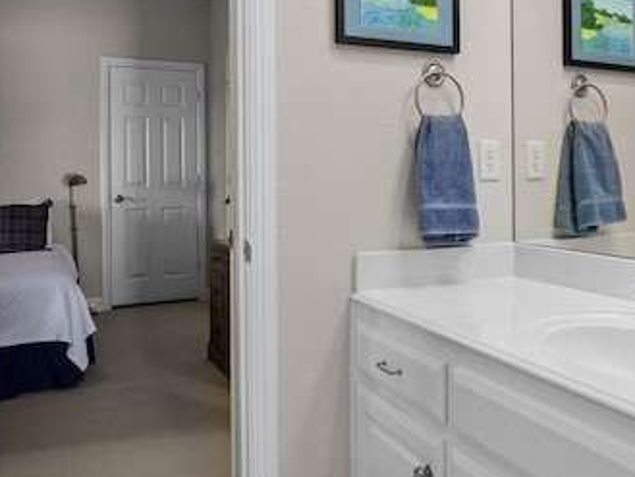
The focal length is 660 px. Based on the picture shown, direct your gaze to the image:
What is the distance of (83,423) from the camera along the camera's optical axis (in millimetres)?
3252

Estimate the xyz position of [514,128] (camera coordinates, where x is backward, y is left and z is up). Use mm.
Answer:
(-1969, -616, 342)

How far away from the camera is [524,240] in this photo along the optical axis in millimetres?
1983

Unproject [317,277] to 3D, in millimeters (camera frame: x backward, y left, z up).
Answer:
(-1806, -7, -100)

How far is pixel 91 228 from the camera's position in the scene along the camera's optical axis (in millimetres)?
5696

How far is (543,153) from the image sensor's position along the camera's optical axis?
1907 mm

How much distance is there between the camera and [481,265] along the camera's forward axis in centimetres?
195

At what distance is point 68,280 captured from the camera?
12.6 ft

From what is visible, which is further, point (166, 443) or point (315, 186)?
point (166, 443)

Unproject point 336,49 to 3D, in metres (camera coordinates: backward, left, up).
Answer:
(-1.76, -0.06, 0.52)

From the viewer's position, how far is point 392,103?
71.9 inches

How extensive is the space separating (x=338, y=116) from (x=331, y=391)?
75 cm

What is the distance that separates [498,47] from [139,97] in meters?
4.36

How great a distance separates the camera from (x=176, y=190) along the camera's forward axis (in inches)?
235

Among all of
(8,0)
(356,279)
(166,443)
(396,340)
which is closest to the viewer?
(396,340)

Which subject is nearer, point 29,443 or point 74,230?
point 29,443

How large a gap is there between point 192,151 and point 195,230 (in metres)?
0.70

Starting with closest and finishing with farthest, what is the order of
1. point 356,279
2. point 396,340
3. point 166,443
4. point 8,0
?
1. point 396,340
2. point 356,279
3. point 166,443
4. point 8,0

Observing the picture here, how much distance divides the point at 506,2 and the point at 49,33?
4.47 m

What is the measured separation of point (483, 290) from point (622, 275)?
0.37 meters

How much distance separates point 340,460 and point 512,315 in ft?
2.28

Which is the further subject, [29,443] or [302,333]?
[29,443]

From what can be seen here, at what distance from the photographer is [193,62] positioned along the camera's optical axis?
5948 millimetres
